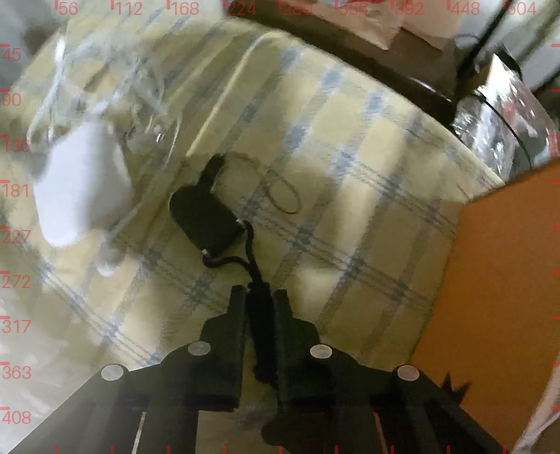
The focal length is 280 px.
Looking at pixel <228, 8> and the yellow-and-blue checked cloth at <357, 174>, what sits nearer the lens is the yellow-and-blue checked cloth at <357, 174>.
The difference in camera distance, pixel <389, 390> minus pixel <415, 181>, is -3 inches.
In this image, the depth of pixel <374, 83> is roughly 6 inches.
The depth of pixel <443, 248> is 5 inches.
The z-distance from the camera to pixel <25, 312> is 4 inches.
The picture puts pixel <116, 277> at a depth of 5 inches.
